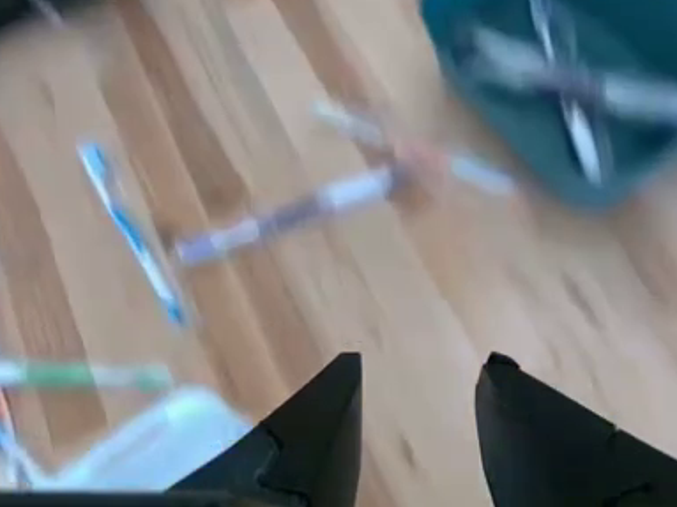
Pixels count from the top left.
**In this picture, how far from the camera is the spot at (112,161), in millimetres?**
506 millimetres

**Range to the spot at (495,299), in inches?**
15.7 inches

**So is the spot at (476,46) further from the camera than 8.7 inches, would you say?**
Yes

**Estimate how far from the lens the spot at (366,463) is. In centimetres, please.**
38.1 centimetres

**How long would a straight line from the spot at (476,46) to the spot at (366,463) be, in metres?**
0.320 metres

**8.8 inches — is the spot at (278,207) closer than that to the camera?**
No

